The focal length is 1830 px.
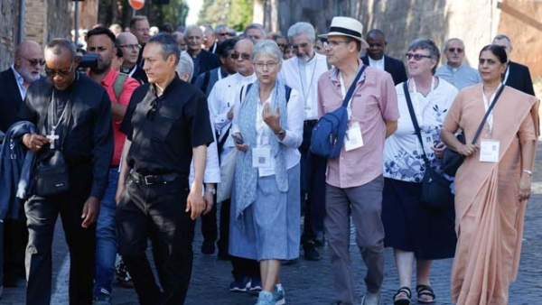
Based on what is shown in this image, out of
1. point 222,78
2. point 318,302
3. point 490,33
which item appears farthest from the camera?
point 490,33

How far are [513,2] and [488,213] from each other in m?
18.6

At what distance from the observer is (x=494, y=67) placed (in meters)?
12.9

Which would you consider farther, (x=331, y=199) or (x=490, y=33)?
(x=490, y=33)

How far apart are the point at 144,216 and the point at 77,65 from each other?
120 cm

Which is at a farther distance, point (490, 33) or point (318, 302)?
point (490, 33)

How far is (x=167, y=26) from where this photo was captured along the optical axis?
32.2m

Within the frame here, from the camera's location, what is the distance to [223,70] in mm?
16965

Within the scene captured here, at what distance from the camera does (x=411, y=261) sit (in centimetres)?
1371

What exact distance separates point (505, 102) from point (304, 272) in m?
3.37

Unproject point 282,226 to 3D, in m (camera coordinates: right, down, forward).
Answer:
(0.08, 0.54, 13.40)

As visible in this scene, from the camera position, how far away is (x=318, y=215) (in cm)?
1326

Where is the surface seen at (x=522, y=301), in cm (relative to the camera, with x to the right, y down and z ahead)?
(185, 110, 1348)

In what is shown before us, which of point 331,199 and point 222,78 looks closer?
point 331,199

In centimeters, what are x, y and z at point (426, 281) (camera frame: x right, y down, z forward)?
(119, 99, 1391)

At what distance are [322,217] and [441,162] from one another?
105cm

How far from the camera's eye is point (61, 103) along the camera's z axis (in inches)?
465

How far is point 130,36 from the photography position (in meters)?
15.8

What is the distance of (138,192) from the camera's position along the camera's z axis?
1144 centimetres

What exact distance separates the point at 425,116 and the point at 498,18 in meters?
17.3

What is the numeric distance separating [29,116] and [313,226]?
16.9 ft

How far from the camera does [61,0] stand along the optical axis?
32292 mm

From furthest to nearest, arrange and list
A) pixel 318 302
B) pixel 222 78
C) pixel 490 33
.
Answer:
pixel 490 33
pixel 222 78
pixel 318 302
